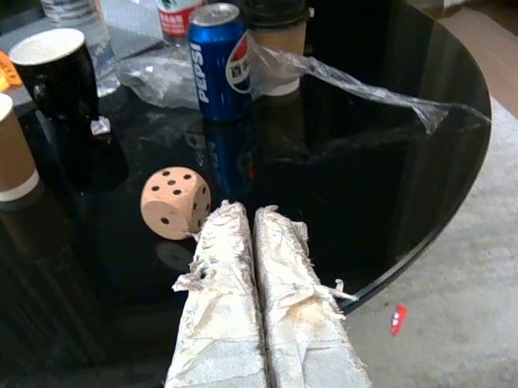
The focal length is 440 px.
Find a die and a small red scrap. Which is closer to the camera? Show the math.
Die: pixel (176, 202), depth ~ 38.7 cm
Small red scrap: pixel (397, 319), depth ~ 82.0 cm
Depths: 38.7 < 82.0
Answer: die
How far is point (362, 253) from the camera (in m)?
0.385
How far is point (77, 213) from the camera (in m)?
0.471
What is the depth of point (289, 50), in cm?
52.7
